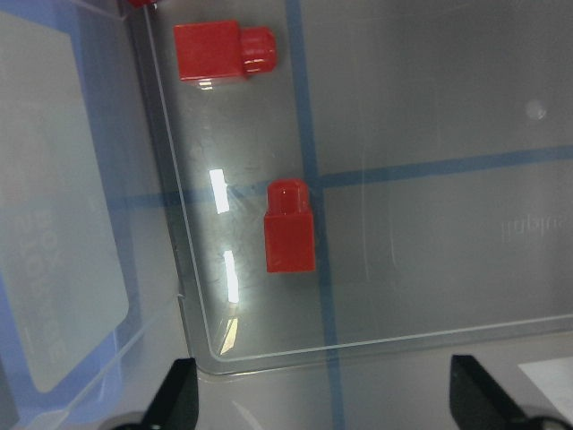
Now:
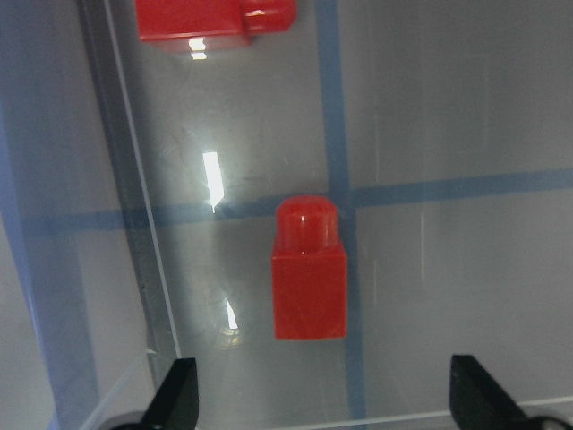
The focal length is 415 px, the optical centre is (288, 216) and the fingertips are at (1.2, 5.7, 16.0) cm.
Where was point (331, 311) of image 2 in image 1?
[304, 252]
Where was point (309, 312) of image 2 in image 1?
[289, 253]
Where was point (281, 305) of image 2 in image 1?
[271, 249]
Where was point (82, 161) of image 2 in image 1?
[138, 159]
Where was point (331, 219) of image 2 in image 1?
[303, 191]
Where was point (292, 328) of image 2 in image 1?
[278, 263]
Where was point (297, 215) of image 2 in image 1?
[280, 189]
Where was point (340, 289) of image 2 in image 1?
[309, 237]
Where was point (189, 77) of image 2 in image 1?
[208, 102]
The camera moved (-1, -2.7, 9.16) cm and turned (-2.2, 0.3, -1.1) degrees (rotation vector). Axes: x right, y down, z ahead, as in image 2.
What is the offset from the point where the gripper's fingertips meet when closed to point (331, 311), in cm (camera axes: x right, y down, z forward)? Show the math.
Match in image 1: (304, 252)
Lens distortion: small
With the camera's turn undone = (304, 252) rotated by (2.2, -0.3, 1.1) degrees = (301, 236)
Shift in y = 236 - 311 = -75 px
Pixels from centre = 236 - 216 = 20 px
Depth = (focal length * move down - pixels from centre * move ahead) / shift = (415 * (-2.7) - 20 * 9.16) / (-75) = (-1120.5 - 183.2) / (-75) = -1303.7 / (-75) = 17.4 cm
Right of the camera = (x - centre x) * depth / focal length = (331 - 288) * 17.4 / 415 = 1.8 cm
Down from the camera = (y - centre y) * depth / focal length = (311 - 216) * 17.4 / 415 = 4.0 cm
From the fingertips = (right, down, depth) - fingertips = (1.8, 4.0, 17.4) - (1.2, 5.7, 16.0) = (0.6, -1.7, 1.4) cm
Between the fingers? maybe
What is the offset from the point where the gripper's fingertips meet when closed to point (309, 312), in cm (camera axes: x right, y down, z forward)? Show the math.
Match in image 1: (289, 253)
Lens distortion: small
With the camera's turn undone = (289, 253) rotated by (2.2, -0.3, 1.1) degrees = (286, 237)
Shift in y = 237 - 312 = -75 px
Pixels from centre = 237 - 216 = 21 px
Depth = (focal length * move down - pixels from centre * move ahead) / shift = (415 * (-2.7) - 21 * 9.16) / (-75) = (-1120.5 - 192.36) / (-75) = -1312.86 / (-75) = 17.5 cm
Right of the camera = (x - centre x) * depth / focal length = (309 - 288) * 17.5 / 415 = 0.9 cm
Down from the camera = (y - centre y) * depth / focal length = (312 - 216) * 17.5 / 415 = 4.0 cm
From the fingertips = (right, down, depth) - fingertips = (0.9, 4.0, 17.5) - (1.2, 5.7, 16.0) = (-0.3, -1.7, 1.5) cm
Between the fingers? no
